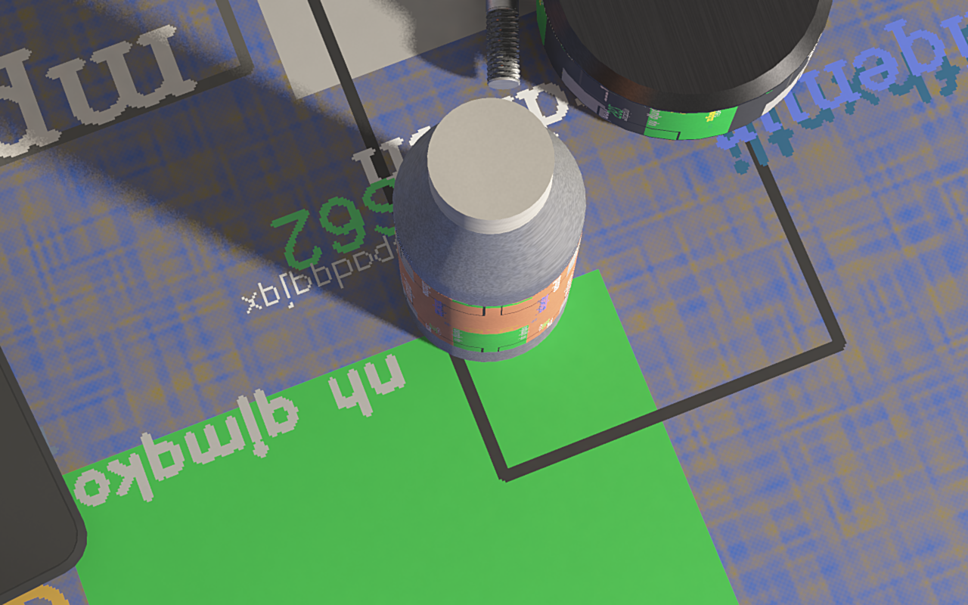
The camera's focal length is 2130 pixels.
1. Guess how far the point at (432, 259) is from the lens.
20.8 in
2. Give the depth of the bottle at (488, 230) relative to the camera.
20.0 in
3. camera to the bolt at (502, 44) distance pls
24.6 in
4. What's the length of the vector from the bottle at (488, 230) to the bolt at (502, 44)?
5.2 in
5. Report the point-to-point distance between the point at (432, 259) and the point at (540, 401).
3.9 in
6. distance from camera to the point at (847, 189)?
24.8 in
